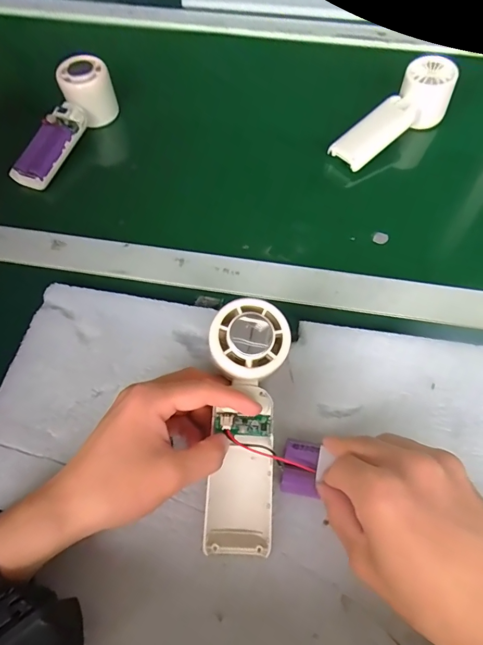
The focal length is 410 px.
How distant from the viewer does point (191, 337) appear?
1.132 ft

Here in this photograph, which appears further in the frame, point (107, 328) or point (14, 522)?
point (107, 328)

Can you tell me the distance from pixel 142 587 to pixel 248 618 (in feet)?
0.224

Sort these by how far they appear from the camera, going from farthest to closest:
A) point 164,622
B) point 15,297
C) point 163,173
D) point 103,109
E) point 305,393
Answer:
point 163,173 → point 103,109 → point 15,297 → point 305,393 → point 164,622

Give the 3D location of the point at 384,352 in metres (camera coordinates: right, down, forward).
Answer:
(0.116, 0.025, 0.330)

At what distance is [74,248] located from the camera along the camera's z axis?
1.307 ft

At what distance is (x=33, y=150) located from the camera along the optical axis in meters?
0.435

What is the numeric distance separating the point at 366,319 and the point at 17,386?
29.2cm

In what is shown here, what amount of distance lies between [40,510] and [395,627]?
221 millimetres

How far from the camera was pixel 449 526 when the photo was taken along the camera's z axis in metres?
0.184

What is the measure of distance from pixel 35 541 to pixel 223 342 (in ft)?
0.508

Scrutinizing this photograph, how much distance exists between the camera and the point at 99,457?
0.229 meters

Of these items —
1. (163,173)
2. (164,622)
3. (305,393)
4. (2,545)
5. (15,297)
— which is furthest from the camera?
(163,173)

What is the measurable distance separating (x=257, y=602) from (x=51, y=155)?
1.485ft

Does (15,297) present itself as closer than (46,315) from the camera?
No

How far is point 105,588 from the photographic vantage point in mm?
253

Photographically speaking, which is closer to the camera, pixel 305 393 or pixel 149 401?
pixel 149 401

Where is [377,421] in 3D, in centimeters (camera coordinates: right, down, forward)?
(10.2, 7.4, 30.6)

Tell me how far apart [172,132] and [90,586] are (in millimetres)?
561

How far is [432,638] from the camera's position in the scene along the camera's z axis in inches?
7.21

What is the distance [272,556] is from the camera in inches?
10.41

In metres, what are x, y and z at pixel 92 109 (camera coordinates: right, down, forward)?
(-0.170, -0.244, 0.466)

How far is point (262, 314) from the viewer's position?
0.936ft
